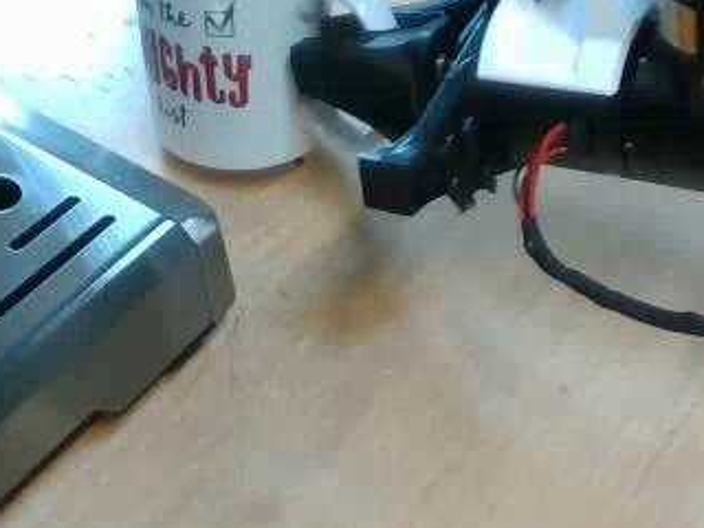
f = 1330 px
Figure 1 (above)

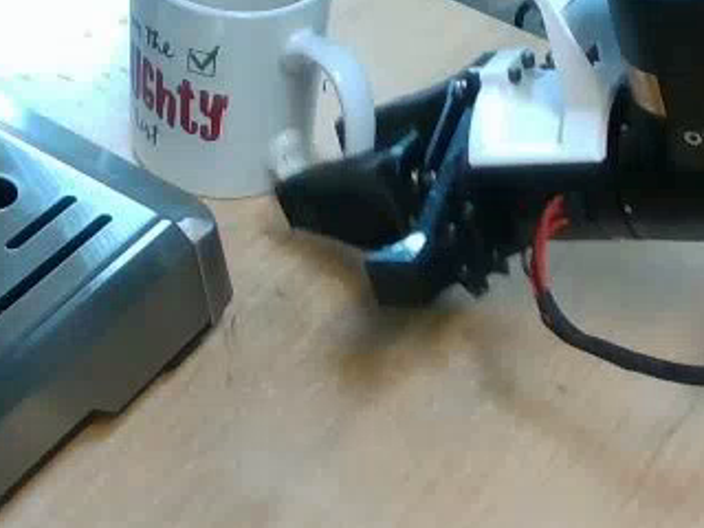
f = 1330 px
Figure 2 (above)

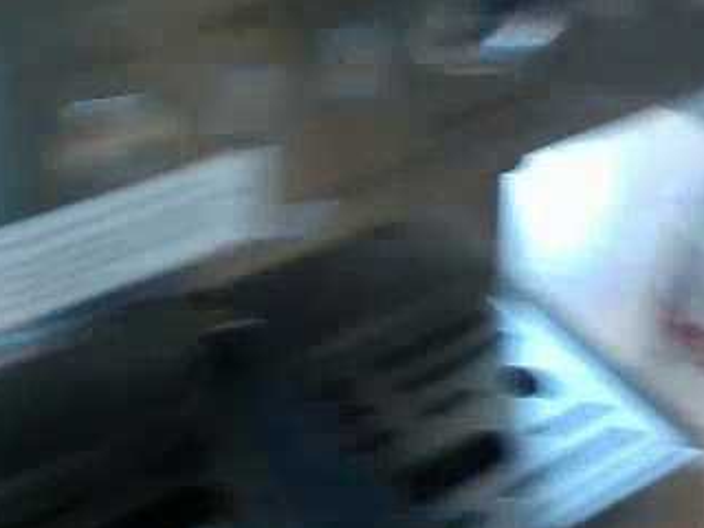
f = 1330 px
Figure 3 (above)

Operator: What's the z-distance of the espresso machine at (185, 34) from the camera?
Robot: 24.5 cm
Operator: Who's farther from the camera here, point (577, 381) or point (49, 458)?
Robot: Point (577, 381)
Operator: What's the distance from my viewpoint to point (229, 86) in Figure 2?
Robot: 52.3 cm
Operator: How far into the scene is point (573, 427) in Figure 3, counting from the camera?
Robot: 51.3 cm
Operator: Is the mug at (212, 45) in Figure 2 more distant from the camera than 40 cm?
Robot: Yes
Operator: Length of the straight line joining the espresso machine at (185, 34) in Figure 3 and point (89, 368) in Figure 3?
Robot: 21.6 cm
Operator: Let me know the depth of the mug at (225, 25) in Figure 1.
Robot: 50.7 cm
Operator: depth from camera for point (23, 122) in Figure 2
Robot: 50.5 cm
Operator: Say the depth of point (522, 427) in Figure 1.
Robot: 49.7 cm
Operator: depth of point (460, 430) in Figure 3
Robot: 50.5 cm
